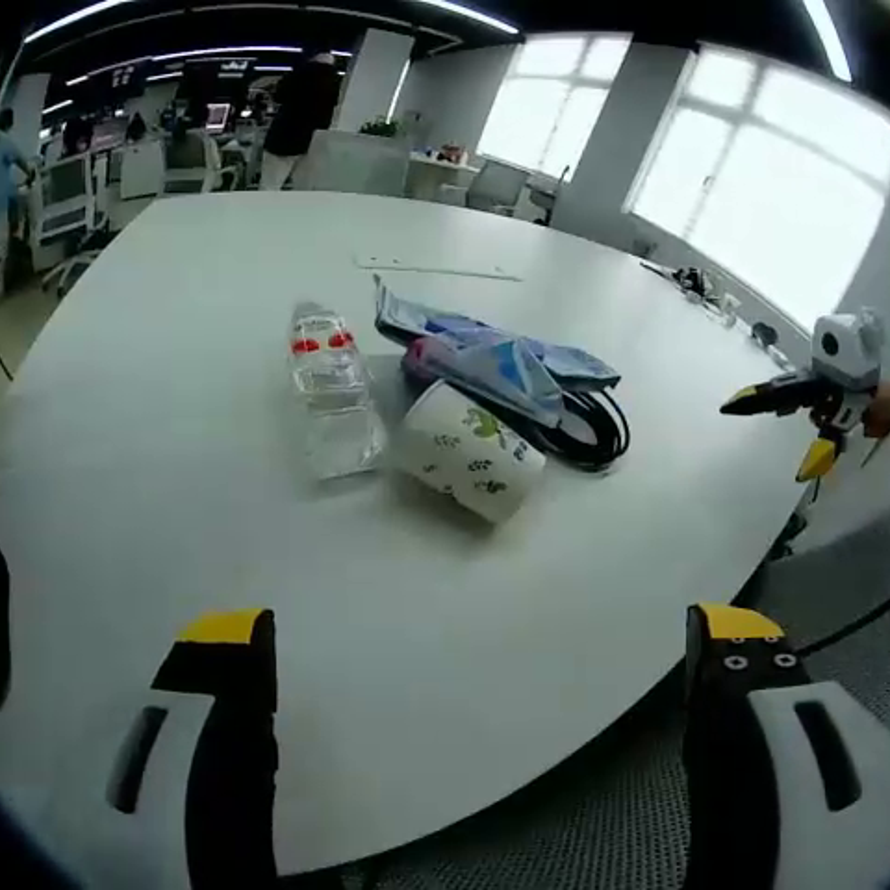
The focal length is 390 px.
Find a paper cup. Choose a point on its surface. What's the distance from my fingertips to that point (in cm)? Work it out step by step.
Where the fingertips would meet: pixel (473, 592), depth ≈ 12.4 cm
Paper cup: pixel (455, 445), depth ≈ 21.5 cm
Forward = object depth - fingertip depth = 21.5 - 12.4 = 9.1 cm
Right of the fingertips ≈ -1.2 cm
Down from the fingertips ≈ -4.8 cm
Total distance = sqrt(forward^2 + right^2 + down^2) = sqrt(9.1^2 + (-1.2)^2 + (-4.8)^2) = 10.4 cm
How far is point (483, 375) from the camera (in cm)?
25.3
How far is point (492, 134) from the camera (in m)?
3.506
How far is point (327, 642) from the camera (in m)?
0.165
